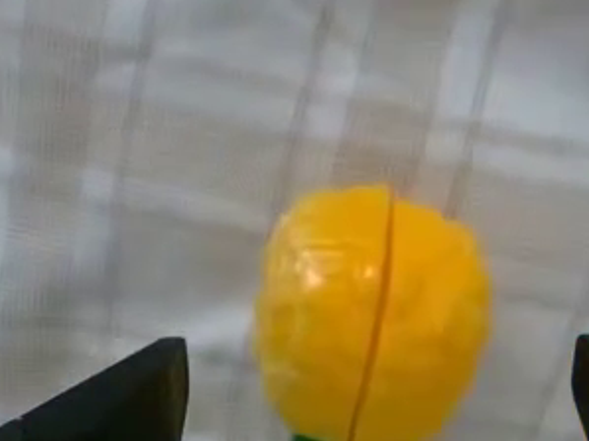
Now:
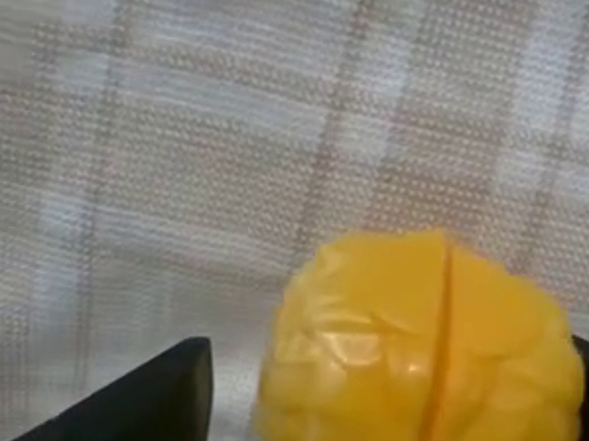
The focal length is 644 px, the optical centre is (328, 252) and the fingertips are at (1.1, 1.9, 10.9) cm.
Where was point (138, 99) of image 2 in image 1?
[156, 98]
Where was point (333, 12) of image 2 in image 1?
[300, 31]
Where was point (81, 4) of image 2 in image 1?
[115, 28]
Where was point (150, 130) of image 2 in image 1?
[165, 121]
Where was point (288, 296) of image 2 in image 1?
[275, 234]
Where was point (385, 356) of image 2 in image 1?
[348, 265]
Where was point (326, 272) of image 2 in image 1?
[303, 214]
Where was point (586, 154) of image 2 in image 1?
[495, 134]
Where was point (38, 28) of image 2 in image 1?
[83, 45]
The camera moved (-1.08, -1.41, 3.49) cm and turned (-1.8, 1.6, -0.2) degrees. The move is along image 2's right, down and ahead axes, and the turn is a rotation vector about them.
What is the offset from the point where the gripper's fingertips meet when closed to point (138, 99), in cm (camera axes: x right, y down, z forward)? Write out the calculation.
Match in image 1: (156, 98)
Lens distortion: small
With the camera's turn undone = (156, 98) rotated by (1.8, -1.6, 0.2) degrees = (136, 74)
Shift in y = 74 - 99 = -25 px
Pixels from centre = 74 - 252 = -178 px
Depth = (focal length × move down - pixels from centre × move ahead) / shift = (644 × (-1.41) - (-178) × 3.49) / (-25) = (-908.04 - (-621.22)) / (-25) = -286.82 / (-25) = 11.5 cm
Right of the camera = (x - centre x) × depth / focal length = (138 - 328) × 11.5 / 644 = -3.4 cm
Down from the camera = (y - centre y) × depth / focal length = (99 - 252) × 11.5 / 644 = -2.7 cm
From the fingertips = (right, down, depth) - fingertips = (-3.4, -2.7, 11.5) - (1.1, 1.9, 10.9) = (-4.5, -4.6, 0.6) cm
Is that point where the fingertips would close? no
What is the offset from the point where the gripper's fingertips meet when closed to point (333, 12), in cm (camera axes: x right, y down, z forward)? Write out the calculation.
Match in image 1: (300, 31)
Lens distortion: small
With the camera's turn undone = (300, 31) rotated by (1.8, -1.6, 0.2) degrees = (282, 8)
Shift in x = 282 - 333 = -51 px
Pixels from centre = 282 - 328 = -46 px
Depth = (focal length × move right - pixels from centre × move ahead) / shift = (644 × (-1.08) - (-46) × 3.49) / (-51) = (-695.52 - (-160.54)) / (-51) = -534.98 / (-51) = 10.5 cm
Right of the camera = (x - centre x) × depth / focal length = (333 - 328) × 10.5 / 644 = 0.1 cm
Down from the camera = (y - centre y) × depth / focal length = (12 - 252) × 10.5 / 644 = -3.9 cm
From the fingertips = (right, down, depth) - fingertips = (0.1, -3.9, 10.5) - (1.1, 1.9, 10.9) = (-1.0, -5.8, -0.4) cm
Is that point where the fingertips would close? no
